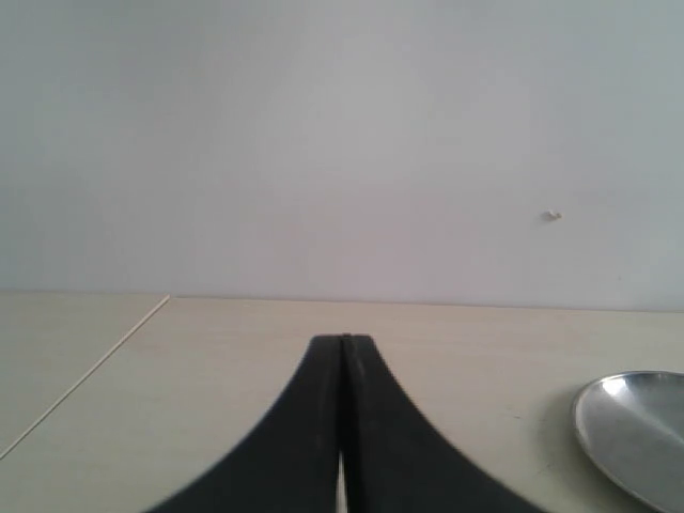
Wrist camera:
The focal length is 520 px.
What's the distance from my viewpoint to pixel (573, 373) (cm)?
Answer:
Approximately 54.9cm.
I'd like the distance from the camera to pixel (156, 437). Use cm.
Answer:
Approximately 47.5cm.
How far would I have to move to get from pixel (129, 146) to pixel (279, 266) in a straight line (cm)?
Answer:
Approximately 25.1cm.
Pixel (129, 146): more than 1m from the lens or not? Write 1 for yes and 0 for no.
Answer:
0
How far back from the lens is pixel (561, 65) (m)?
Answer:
Approximately 0.588m.
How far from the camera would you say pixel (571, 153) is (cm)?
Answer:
Approximately 62.3cm.
